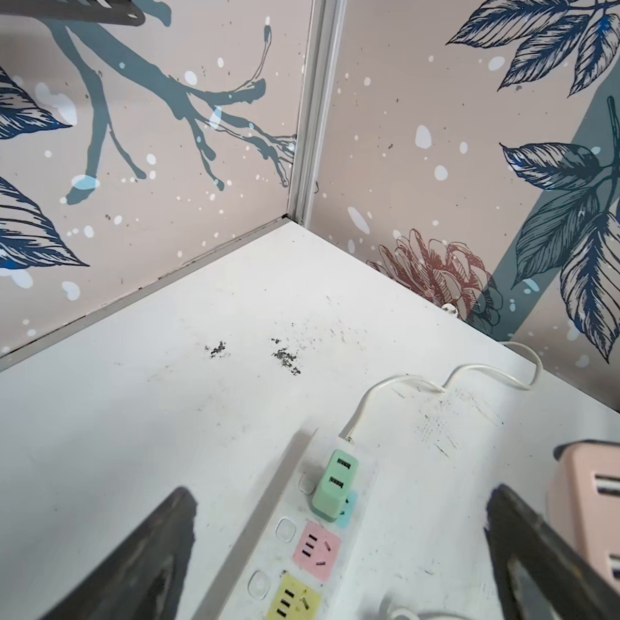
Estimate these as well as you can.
<question>vertical gripper-frame offset to the power strip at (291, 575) in centimeters? A rough figure will do. Write numbers in words.</question>
<answer>down by twenty-three centimetres</answer>
<question>am i left of the power strip</question>
<answer>no</answer>
<question>What is the current distance between the fingertips and the green plug in centimeters? A rough figure will do. Write numbers in words.</question>
<answer>twenty-four centimetres</answer>
<question>What is the projected distance from the fingertips to the power strip along the approach direction in centimeters? A rough figure will do. Write numbers in words.</question>
<answer>ten centimetres</answer>
